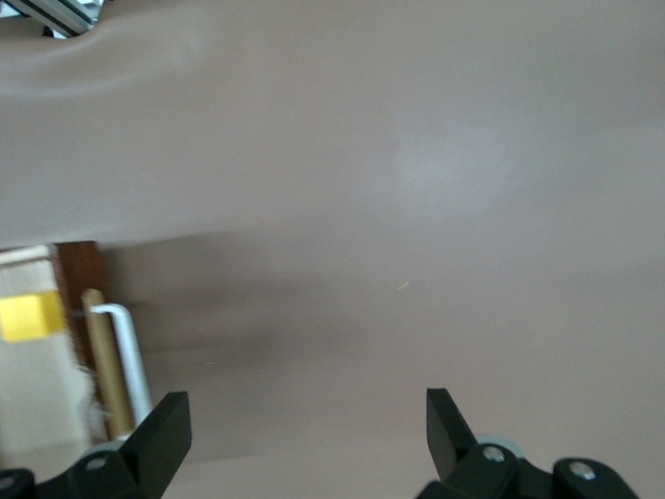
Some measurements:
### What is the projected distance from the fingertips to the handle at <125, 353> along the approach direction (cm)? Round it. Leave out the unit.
30

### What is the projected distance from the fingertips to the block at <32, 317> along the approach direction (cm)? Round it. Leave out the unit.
28

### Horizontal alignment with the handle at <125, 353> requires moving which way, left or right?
left

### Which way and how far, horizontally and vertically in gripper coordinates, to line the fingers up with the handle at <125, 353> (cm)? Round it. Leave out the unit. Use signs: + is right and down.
-23, 10

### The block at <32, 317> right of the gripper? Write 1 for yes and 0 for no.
0

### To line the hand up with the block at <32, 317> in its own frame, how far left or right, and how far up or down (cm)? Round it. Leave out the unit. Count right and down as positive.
-33, 5

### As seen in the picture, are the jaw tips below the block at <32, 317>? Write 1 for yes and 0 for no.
1

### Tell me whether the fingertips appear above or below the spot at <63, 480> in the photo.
above

